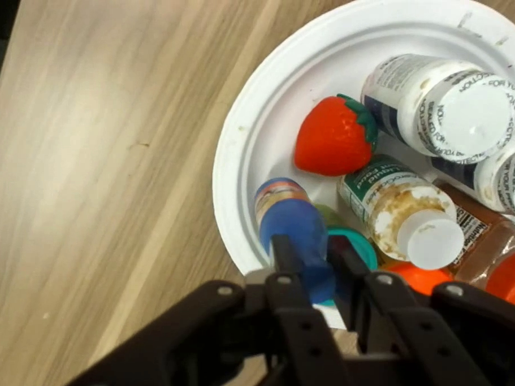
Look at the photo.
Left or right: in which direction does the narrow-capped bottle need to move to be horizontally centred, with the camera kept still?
left
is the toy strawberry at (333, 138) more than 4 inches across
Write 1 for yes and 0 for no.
0
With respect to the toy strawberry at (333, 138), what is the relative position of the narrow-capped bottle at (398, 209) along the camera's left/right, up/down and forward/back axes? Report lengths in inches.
1.0 inches to the right, 1.5 inches down, 0.9 inches back
